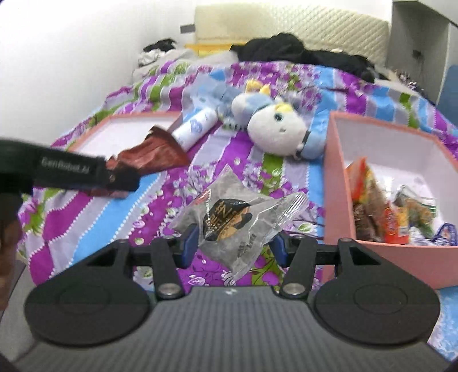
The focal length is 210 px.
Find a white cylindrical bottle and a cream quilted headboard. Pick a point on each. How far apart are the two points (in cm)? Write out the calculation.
White cylindrical bottle: pixel (193, 129), depth ≈ 51.0 cm
Cream quilted headboard: pixel (322, 27), depth ≈ 138.3 cm
Gap across the image ≈ 145.9 cm
Depth gap = 138.3 - 51.0 = 87.3 cm
Total distance = √(gap across the image² + depth gap²) = √(145.9² + 87.3²) = 170.0 cm
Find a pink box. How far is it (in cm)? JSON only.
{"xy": [412, 155], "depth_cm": 38.8}
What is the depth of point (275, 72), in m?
0.66
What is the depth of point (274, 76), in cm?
65.2
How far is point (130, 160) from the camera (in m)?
0.19
